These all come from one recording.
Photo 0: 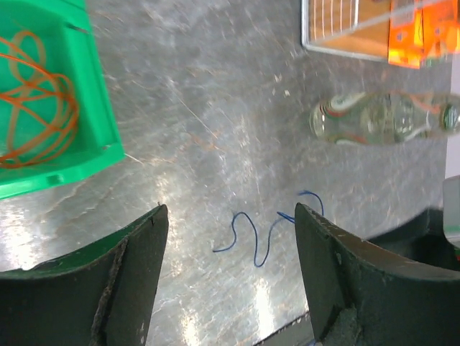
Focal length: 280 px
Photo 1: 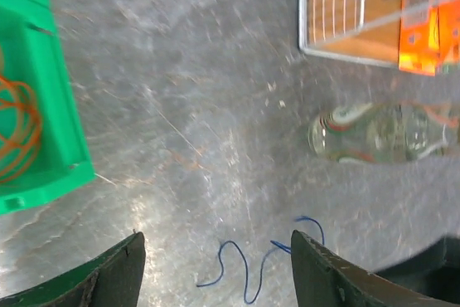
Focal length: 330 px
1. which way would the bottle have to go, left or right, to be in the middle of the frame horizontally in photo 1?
left
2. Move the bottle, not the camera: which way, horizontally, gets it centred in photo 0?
left
